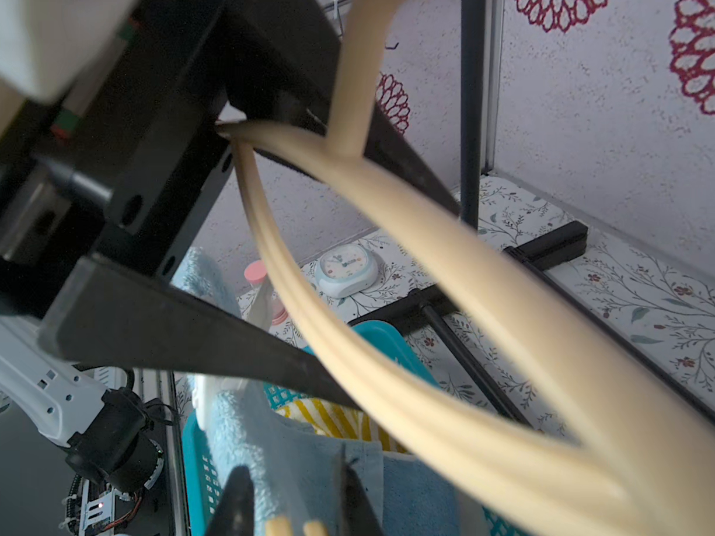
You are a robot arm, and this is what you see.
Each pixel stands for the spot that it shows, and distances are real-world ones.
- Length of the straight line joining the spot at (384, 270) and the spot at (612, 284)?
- 31.9 centimetres
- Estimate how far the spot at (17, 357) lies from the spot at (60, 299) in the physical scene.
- 36.0 centimetres
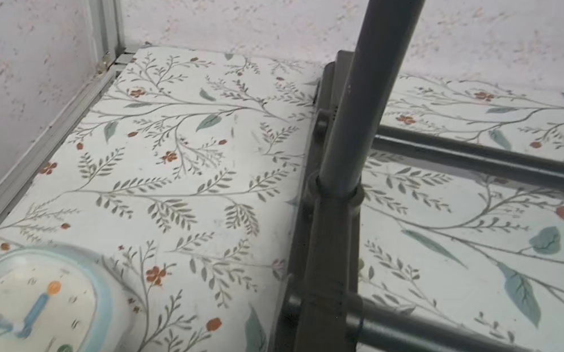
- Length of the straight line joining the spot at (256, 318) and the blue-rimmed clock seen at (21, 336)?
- 13.0 centimetres
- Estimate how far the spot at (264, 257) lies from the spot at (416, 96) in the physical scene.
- 24.0 centimetres
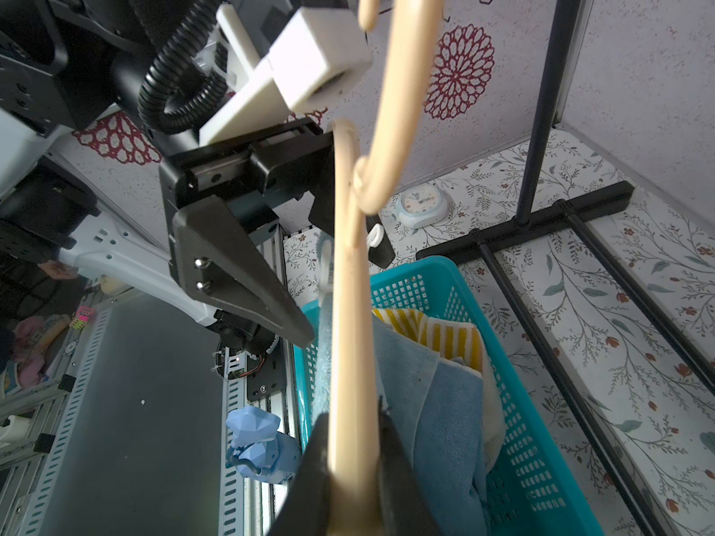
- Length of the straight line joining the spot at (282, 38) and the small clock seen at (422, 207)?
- 56.2 centimetres
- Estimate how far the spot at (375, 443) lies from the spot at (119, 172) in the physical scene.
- 75.7 centimetres
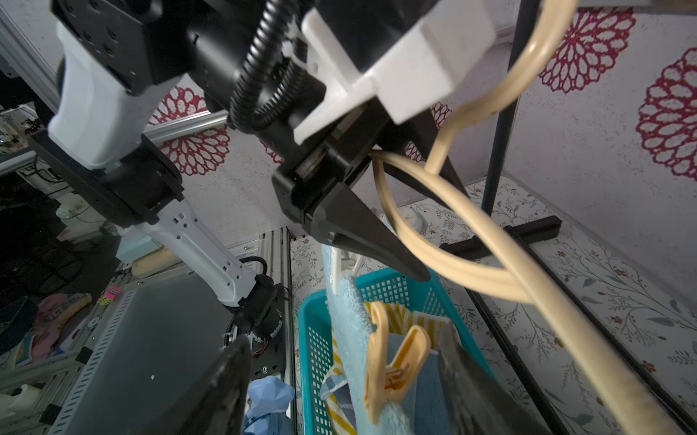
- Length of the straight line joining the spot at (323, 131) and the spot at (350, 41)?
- 5.8 centimetres
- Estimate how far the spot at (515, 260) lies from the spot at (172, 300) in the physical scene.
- 83.0 centimetres
